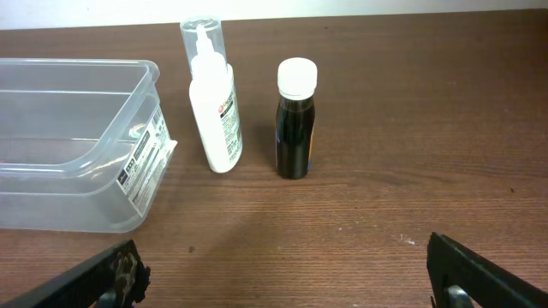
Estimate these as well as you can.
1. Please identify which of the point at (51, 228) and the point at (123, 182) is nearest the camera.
point at (123, 182)
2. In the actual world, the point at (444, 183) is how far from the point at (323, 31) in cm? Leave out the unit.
36
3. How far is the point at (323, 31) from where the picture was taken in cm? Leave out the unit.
51
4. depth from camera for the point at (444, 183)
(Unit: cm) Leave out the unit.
27
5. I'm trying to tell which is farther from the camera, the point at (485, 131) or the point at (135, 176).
point at (485, 131)
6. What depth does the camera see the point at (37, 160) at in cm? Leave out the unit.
31
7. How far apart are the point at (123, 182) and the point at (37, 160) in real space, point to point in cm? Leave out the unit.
18
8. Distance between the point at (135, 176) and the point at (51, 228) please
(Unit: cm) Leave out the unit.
10
